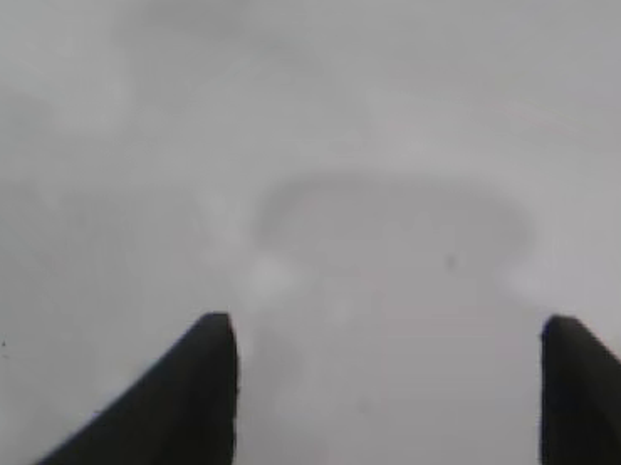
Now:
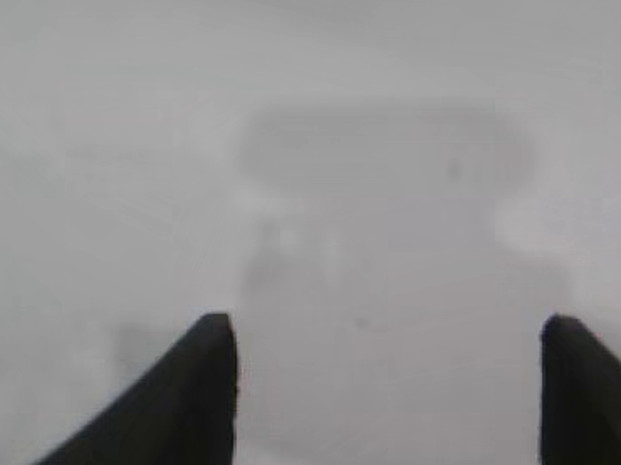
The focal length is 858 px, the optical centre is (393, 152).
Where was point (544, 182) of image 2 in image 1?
[527, 269]
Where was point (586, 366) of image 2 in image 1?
on the gripper
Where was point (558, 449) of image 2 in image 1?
on the gripper
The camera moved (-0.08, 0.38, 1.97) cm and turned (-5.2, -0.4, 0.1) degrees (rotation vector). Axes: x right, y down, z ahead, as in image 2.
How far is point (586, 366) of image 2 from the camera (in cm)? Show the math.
In image 1: it moves with the camera, so can't triangulate
Depth ≈ 10.4 cm
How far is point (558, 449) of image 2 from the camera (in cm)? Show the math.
In image 1: it moves with the camera, so can't triangulate
Depth ≈ 11.1 cm
